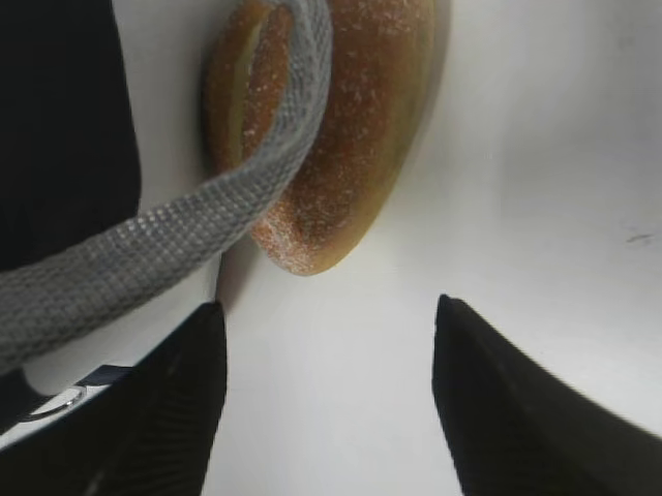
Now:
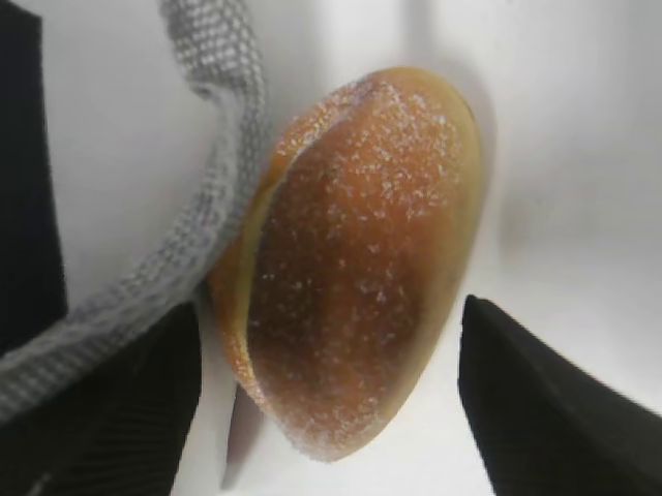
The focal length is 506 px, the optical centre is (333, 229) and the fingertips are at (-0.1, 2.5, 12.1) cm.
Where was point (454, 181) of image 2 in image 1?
[415, 15]
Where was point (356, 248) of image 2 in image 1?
[337, 53]
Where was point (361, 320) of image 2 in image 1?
[342, 116]
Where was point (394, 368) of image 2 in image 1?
[367, 164]
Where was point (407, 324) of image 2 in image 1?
[377, 125]
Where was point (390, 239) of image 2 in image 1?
[365, 48]
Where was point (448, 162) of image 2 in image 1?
out of view
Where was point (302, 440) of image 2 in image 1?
[288, 238]
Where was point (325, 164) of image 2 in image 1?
out of view
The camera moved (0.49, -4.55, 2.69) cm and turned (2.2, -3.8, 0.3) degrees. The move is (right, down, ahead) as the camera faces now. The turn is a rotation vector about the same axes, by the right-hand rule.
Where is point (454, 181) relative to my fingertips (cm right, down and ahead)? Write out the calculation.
Same point in image 1: (415, 15)
Lens distortion: small
Without the rotation = (415, 15) rotated by (-2.2, 3.8, -0.3) degrees = (447, 34)
Parallax in y = 34 − 181 = -147 px
Pixels from centre = 34 − 229 = -195 px
Depth = (focal length × move down − pixels from centre × move ahead) / parallax = (506 × (-4.55) − (-195) × 2.69) / (-147) = (-2302.3 − (-524.55)) / (-147) = -1777.75 / (-147) = 12.1 cm
Right of the camera = (x − centre x) × depth / focal length = (454 − 333) × 12.1 / 506 = 2.9 cm
Down from the camera = (y − centre y) × depth / focal length = (181 − 229) × 12.1 / 506 = -1.1 cm
Offset = (right, down, depth) − fingertips = (2.9, -1.1, 12.1) − (-0.1, 2.5, 12.1) = (3.0, -3.6, 0.0) cm
Between the fingers? no
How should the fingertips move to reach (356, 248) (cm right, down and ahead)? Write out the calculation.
Same point in image 1: (337, 53)
Lens distortion: small
Without the rotation = (337, 53) rotated by (-2.2, 3.8, -0.3) degrees = (370, 74)
Parallax in y = 74 − 248 = -174 px
Pixels from centre = 74 − 229 = -155 px
Depth = (focal length × move down − pixels from centre × move ahead) / parallax = (506 × (-4.55) − (-155) × 2.69) / (-174) = (-2302.3 − (-416.95)) / (-174) = -1885.35 / (-174) = 10.8 cm
Right of the camera = (x − centre x) × depth / focal length = (356 − 333) × 10.8 / 506 = 0.5 cm
Down from the camera = (y − centre y) × depth / focal length = (248 − 229) × 10.8 / 506 = 0.4 cm
Offset = (right, down, depth) − fingertips = (0.5, 0.4, 10.8) − (-0.1, 2.5, 12.1) = (0.6, -2.1, -1.3) cm
Between the fingers? no
